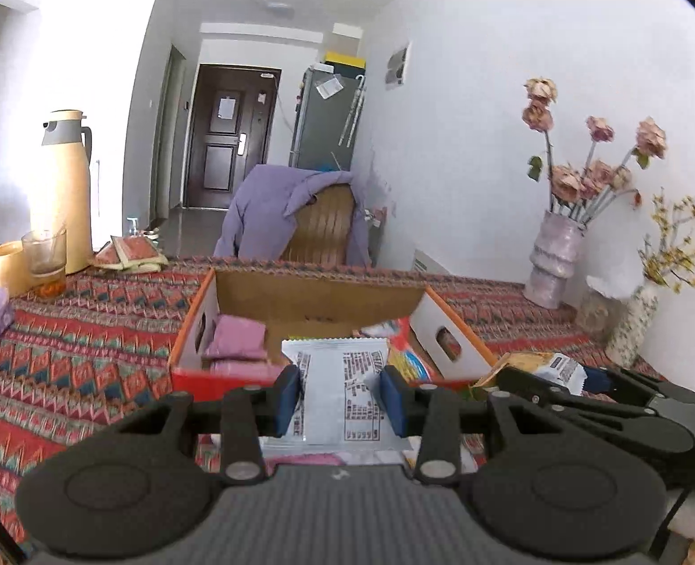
Operator: In this photo, does the white packet at (340, 374) lie less than 0.07 meters from the point the shot was taken from?
Robot: no
Operator: distance from camera to the point at (120, 81)?
Robot: 1.79 meters
Operator: I'm wondering how far the point at (600, 472) is from the white packet at (340, 374).
Robot: 0.11 meters
Operator: Is the point at (260, 23) or is the point at (308, 71) the farther one from the camera?
Robot: the point at (260, 23)
Operator: From the camera, how far is the point at (257, 146)?
Robot: 4.26 meters
Operator: If you stretched a string from the point at (183, 259) straight to the point at (391, 12), how long would it be?
Robot: 2.82 meters
